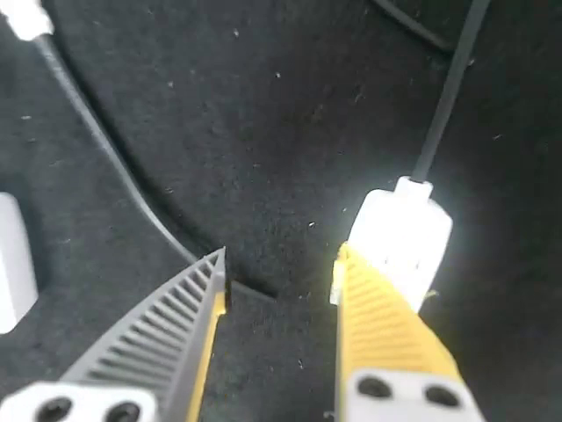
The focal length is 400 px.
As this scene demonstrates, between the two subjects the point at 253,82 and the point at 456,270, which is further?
the point at 456,270

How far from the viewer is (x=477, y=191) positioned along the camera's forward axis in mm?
152

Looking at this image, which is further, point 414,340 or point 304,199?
point 304,199

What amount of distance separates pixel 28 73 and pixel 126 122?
34mm

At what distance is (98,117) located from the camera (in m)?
0.14

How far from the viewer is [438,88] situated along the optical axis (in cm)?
13.6

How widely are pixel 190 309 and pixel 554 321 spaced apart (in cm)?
16.8

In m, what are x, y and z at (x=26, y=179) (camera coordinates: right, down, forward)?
(-0.089, -0.010, 0.147)

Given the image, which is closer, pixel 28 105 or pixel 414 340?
pixel 414 340

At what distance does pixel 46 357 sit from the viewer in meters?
0.18

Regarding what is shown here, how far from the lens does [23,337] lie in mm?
178

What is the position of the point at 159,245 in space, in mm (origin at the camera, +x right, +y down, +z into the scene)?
(-45, 16, 159)

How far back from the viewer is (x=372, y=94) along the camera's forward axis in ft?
0.45

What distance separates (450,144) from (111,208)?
0.13m

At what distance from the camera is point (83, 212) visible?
153mm

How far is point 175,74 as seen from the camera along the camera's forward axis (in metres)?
0.13

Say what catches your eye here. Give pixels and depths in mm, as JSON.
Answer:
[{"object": "white plug", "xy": [406, 230], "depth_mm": 140}]

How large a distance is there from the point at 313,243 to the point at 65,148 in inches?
3.86
